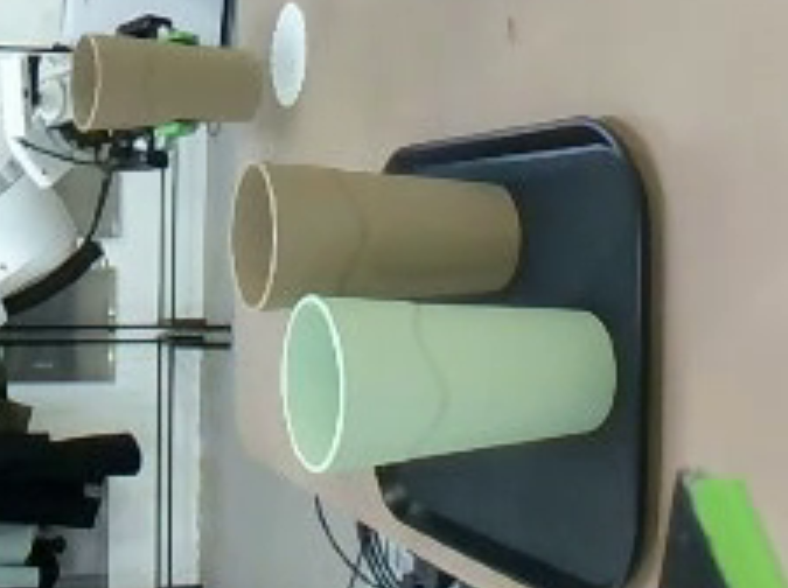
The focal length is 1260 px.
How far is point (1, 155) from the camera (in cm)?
126.8
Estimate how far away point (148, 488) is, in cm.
456.9
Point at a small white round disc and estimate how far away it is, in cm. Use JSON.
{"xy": [292, 47], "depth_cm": 115.4}
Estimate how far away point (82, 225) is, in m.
1.35
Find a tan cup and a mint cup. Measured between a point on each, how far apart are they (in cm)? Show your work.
Tan cup: pixel (313, 229), depth ≈ 68.2 cm
Mint cup: pixel (383, 379), depth ≈ 58.0 cm
Difference in the image plane ≈ 7.1 cm
Depth difference = 68.2 - 58.0 = 10.2 cm
Distance = √(difference in the image plane² + depth difference²) = √(7.1² + 10.2²) = 12.4 cm
